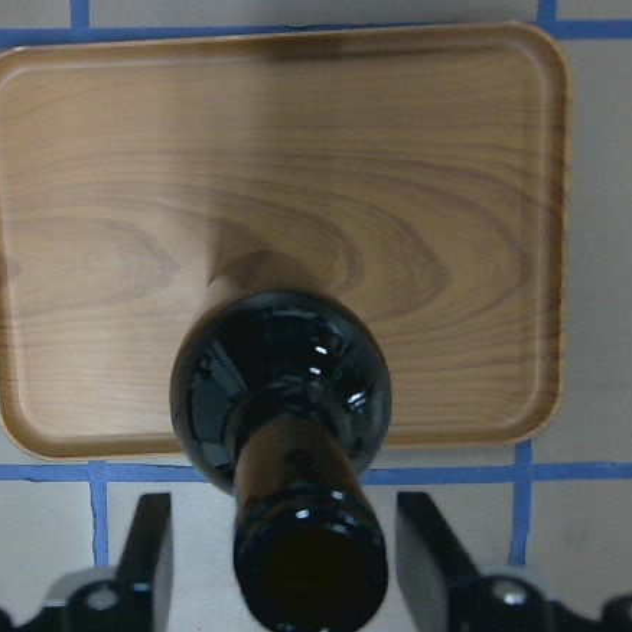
Would you say the end effector should go up or down, in its camera view, to point directly at the wooden tray @ (199, 186)?
Up.
Test item: indicate whether the wooden tray @ (199, 186) is located left or right of the gripper.
Left.
what is distance of the wooden tray @ (199, 186) to the camera
360 millimeters.
